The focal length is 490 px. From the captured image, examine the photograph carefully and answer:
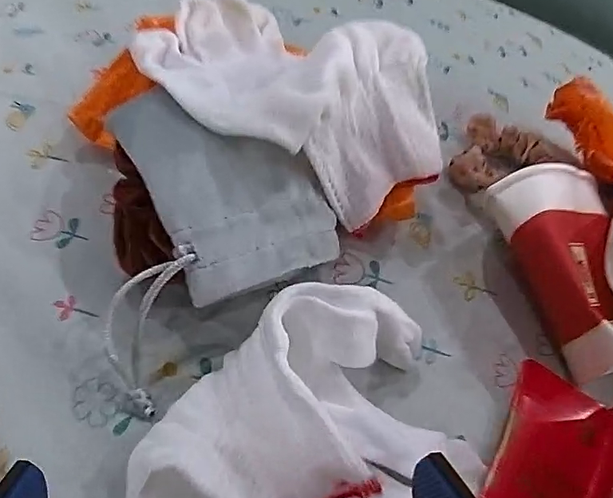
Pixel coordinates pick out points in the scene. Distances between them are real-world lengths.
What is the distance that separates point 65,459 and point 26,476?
46 millimetres

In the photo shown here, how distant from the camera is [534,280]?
0.184 meters

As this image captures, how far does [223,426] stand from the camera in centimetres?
13.6

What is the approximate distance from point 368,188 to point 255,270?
61 mm

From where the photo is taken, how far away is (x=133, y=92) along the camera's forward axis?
0.183 meters

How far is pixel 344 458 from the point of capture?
0.437ft

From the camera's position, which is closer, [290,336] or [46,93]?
[290,336]

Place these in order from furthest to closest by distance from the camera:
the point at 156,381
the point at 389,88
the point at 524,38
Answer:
the point at 524,38 → the point at 389,88 → the point at 156,381

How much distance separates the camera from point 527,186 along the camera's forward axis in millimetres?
185

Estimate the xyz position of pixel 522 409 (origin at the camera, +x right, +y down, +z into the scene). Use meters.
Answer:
(0.085, 0.057, 0.169)

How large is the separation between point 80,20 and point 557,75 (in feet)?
1.127

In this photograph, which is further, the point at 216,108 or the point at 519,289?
the point at 519,289

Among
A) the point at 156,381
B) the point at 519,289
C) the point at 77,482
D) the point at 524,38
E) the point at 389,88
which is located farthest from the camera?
the point at 524,38

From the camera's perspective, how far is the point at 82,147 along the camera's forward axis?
20.1 cm

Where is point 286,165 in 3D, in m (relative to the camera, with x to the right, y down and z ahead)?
(-0.007, -0.029, 0.172)

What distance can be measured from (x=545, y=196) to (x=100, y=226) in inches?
7.00

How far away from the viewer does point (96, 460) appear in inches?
5.26

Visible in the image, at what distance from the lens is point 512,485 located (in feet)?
0.491

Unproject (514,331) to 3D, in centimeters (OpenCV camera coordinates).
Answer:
(9.1, 3.2, 19.9)

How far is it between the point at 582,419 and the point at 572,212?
0.284 ft

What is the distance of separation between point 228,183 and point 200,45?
0.071 meters

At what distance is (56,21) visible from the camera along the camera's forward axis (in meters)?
0.252

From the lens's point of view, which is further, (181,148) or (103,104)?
(103,104)
